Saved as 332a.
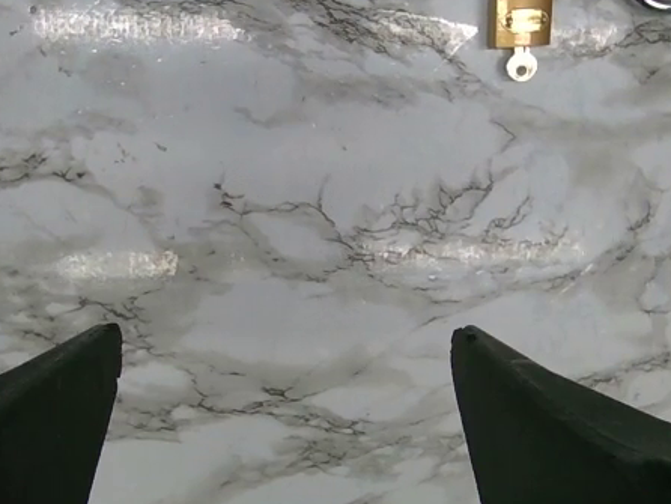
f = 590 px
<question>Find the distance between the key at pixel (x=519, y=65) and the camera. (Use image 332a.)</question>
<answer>Approx. 12.1 inches.</answer>
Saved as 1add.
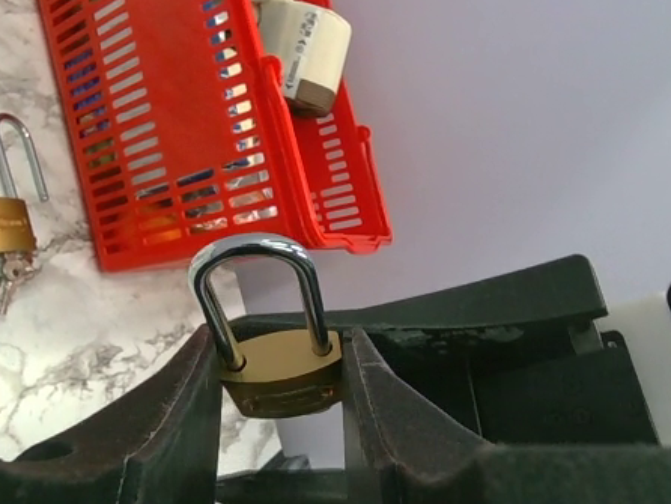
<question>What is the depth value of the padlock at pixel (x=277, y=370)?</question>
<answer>Approx. 4.3 inches.</answer>
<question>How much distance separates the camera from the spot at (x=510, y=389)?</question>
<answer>Approx. 8.0 inches.</answer>
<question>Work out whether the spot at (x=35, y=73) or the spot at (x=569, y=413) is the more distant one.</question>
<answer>The spot at (x=35, y=73).</answer>
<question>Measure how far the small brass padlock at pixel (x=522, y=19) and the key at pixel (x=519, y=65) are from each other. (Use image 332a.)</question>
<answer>Approx. 0.9 inches.</answer>
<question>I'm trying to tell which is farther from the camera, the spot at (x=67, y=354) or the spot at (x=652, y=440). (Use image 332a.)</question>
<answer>The spot at (x=67, y=354).</answer>
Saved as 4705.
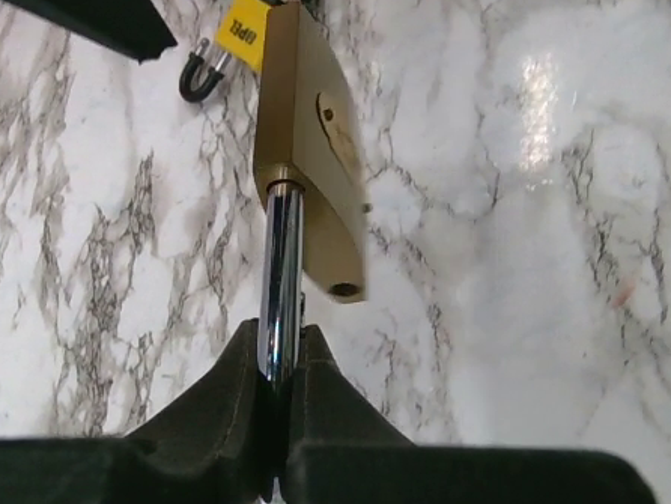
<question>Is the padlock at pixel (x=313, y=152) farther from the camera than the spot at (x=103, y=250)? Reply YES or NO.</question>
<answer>NO.</answer>
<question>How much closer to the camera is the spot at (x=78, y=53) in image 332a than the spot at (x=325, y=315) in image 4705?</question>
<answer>1.8 inches.</answer>
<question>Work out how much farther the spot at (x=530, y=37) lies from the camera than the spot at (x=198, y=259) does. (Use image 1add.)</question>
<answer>Approx. 25.5 inches.</answer>
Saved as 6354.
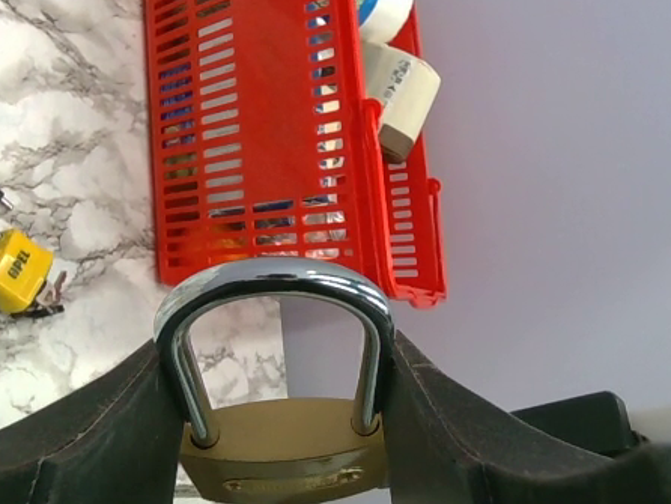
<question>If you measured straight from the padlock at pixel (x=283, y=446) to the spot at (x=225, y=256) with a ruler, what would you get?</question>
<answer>Approx. 15.8 inches.</answer>
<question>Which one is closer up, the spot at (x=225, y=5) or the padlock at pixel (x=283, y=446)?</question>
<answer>The padlock at pixel (x=283, y=446).</answer>
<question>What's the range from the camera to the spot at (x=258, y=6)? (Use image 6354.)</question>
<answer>Approx. 21.3 inches.</answer>
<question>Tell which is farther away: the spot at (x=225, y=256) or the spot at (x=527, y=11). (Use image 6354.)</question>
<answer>The spot at (x=527, y=11).</answer>
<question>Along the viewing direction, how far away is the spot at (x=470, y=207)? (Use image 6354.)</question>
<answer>Approx. 32.2 inches.</answer>
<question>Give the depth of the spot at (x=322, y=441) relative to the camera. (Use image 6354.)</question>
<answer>Approx. 5.8 inches.</answer>
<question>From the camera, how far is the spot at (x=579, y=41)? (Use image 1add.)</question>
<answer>Approx. 29.7 inches.</answer>
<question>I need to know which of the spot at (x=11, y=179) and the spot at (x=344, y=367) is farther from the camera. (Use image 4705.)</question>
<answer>The spot at (x=11, y=179).</answer>
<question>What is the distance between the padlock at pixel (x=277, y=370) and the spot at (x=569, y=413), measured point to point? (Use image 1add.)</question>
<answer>Approx. 4.8 inches.</answer>
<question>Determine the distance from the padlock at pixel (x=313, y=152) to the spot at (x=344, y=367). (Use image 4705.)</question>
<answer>Approx. 7.5 inches.</answer>
